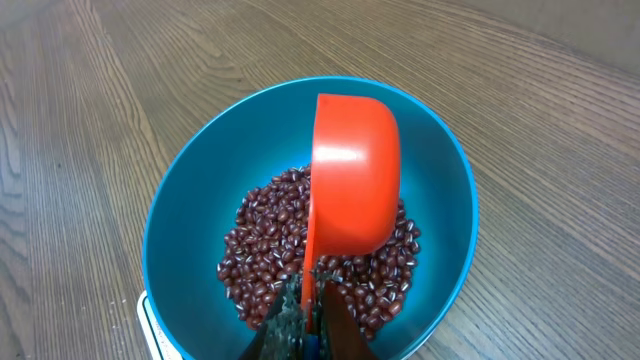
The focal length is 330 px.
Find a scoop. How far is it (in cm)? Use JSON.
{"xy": [356, 138], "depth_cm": 10.3}
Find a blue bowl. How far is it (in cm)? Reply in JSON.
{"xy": [252, 143], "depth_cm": 22.4}
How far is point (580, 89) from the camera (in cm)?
27.6
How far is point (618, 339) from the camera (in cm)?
18.4
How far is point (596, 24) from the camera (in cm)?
29.5
